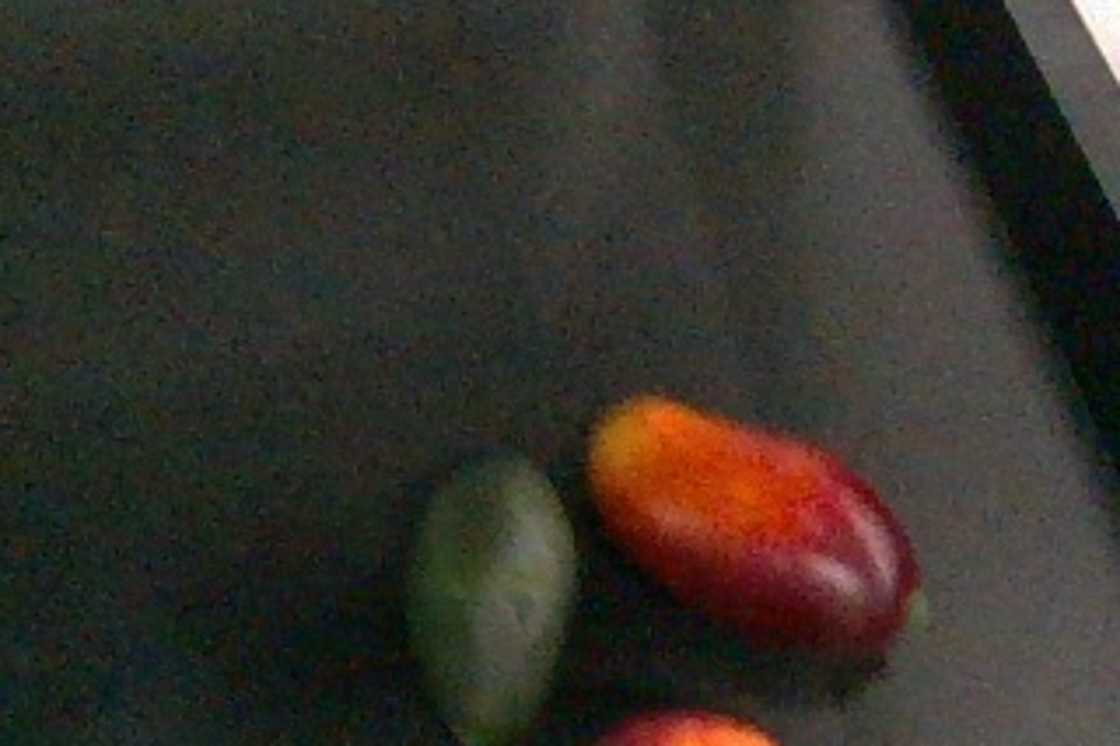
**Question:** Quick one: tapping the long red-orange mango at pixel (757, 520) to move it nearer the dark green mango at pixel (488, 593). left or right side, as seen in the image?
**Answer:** right

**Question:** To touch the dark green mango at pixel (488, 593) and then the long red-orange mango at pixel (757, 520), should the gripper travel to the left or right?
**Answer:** right

